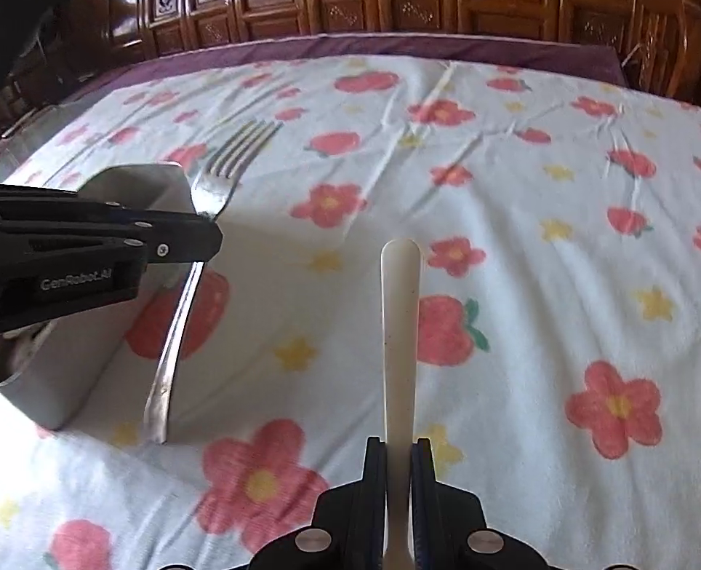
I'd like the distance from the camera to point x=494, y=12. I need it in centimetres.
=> Looks like 97.7 centimetres.
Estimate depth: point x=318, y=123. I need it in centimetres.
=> 44.9 centimetres.
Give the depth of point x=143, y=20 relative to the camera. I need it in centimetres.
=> I'd estimate 138.4 centimetres.
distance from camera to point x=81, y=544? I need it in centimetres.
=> 17.9 centimetres from the camera.
